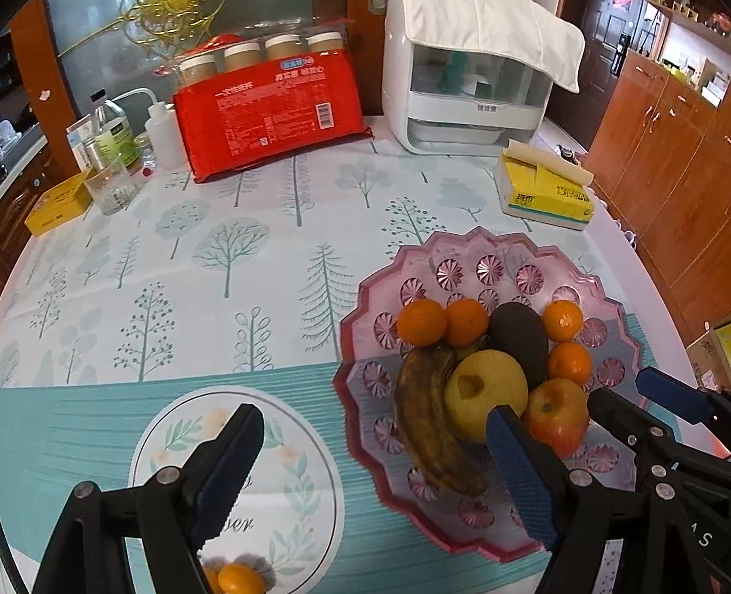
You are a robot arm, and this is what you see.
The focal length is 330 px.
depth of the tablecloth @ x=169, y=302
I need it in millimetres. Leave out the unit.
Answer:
327
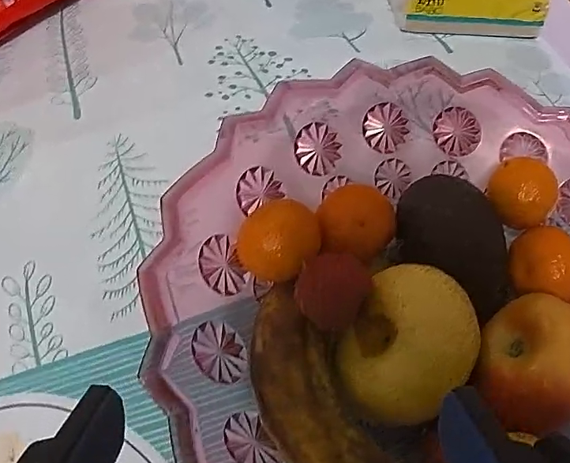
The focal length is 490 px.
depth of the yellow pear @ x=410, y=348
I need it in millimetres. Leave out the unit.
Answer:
185
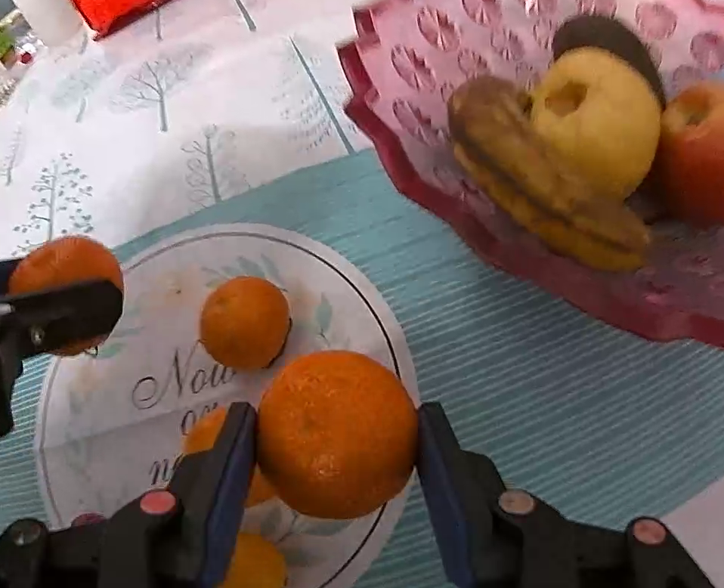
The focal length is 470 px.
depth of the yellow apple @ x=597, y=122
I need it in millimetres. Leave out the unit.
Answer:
161
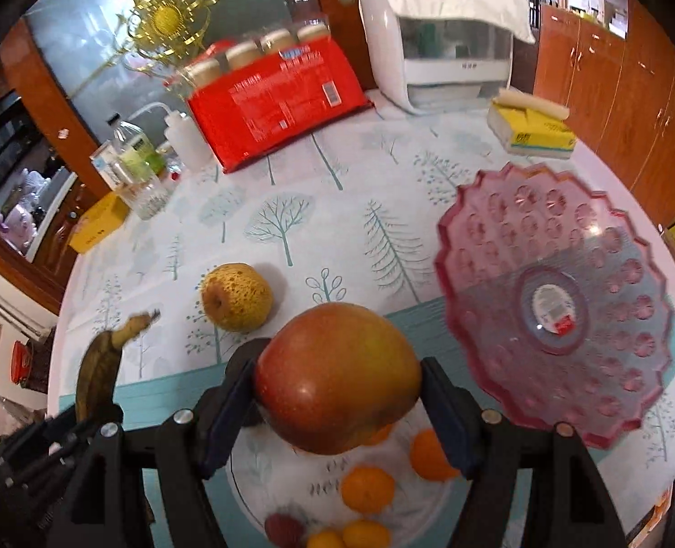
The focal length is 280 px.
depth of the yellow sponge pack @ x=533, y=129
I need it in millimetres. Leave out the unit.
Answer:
296
